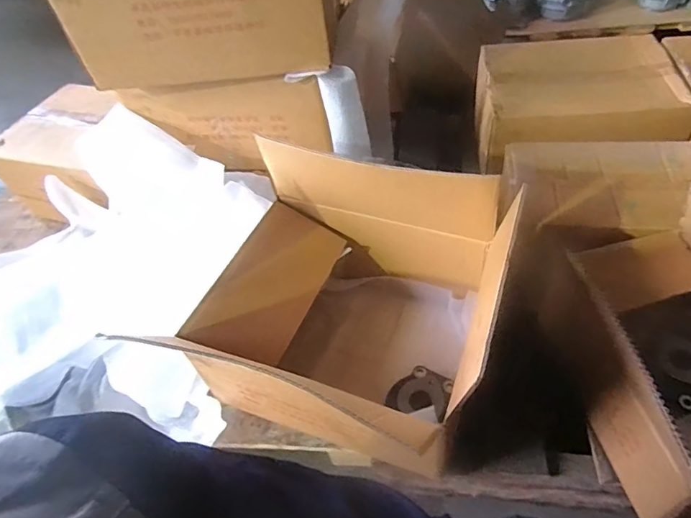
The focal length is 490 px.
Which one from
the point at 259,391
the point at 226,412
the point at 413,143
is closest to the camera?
the point at 259,391

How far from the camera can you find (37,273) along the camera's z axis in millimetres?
959

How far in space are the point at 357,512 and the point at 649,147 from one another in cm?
84.9

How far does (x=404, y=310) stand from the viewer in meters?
0.89

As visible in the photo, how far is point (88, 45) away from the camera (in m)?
0.72

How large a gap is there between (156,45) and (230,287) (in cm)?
37.8

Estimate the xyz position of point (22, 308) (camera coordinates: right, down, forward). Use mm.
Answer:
(-546, 79, 878)

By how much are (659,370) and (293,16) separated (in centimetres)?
75.9

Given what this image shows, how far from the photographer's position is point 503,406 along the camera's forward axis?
30.92 inches

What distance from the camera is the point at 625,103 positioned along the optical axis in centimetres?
90.8

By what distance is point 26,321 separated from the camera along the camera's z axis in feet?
2.80

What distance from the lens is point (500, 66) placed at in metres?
1.00

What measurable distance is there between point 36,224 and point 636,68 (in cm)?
146.1

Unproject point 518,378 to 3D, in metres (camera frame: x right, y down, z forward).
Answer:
(0.277, 0.188, 0.787)

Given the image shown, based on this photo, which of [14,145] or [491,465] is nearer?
[491,465]

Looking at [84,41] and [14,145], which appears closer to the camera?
[84,41]

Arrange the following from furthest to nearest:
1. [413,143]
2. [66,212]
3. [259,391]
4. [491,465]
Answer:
[413,143] > [66,212] > [491,465] > [259,391]

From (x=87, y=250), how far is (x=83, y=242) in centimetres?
3.9

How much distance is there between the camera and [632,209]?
773 mm

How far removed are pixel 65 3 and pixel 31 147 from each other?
573mm

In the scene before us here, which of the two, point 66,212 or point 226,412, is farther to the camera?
point 66,212

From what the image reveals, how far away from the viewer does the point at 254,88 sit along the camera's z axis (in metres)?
0.80

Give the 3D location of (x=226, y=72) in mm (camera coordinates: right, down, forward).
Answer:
(-189, -299, 768)
